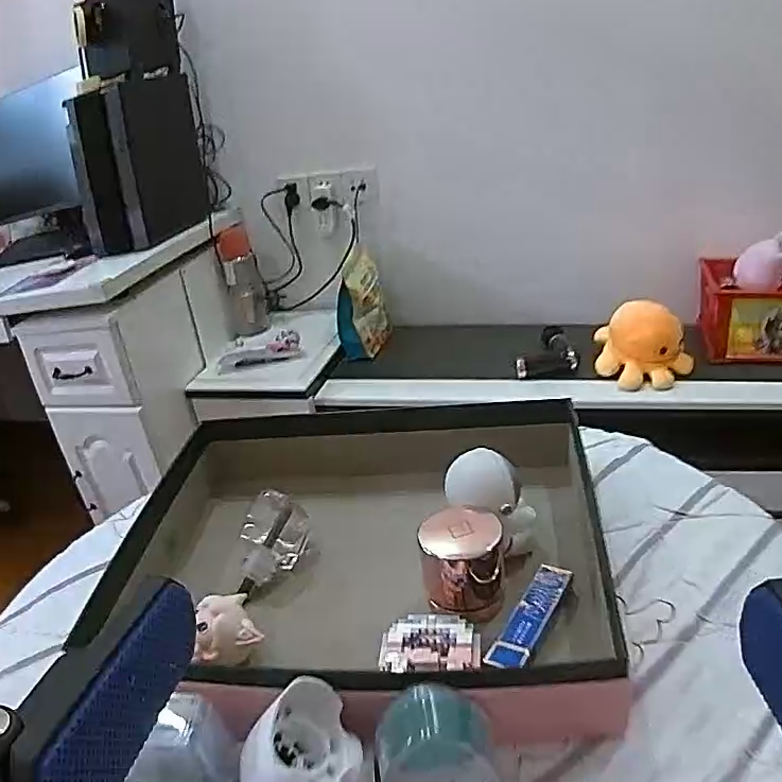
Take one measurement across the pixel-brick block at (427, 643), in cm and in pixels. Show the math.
Real size ~ 5.0 cm
Edges: (381, 645), (480, 641)
Size in pixels = sqrt((480 - 381)**2 + (645 - 641)**2) = 99 px
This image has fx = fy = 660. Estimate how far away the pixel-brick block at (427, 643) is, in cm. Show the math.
Distance = focal length * real size / size in pixels = 660 * 5.0 / 99 = 33.3 cm
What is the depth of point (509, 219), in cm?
142.6
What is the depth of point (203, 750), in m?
0.238
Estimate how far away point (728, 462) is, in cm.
117.3
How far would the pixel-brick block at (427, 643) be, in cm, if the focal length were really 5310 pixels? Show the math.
Distance = focal length * real size / size in pixels = 5310 * 5.0 / 99 = 268.2 cm
